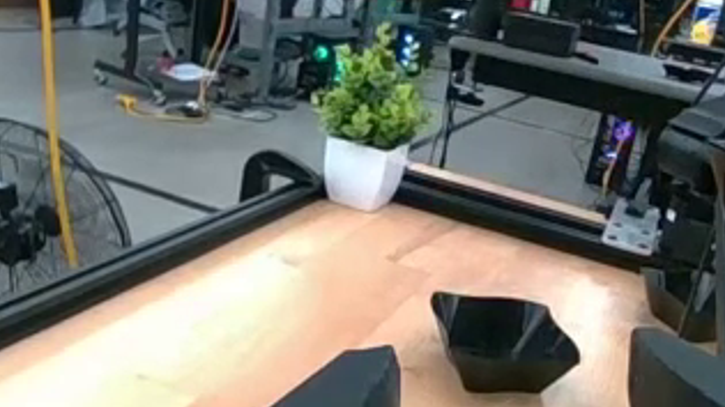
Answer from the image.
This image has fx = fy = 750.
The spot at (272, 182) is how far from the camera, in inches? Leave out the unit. 31.6
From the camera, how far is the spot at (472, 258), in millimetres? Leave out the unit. 692
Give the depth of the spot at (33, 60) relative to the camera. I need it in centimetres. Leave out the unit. 502.8
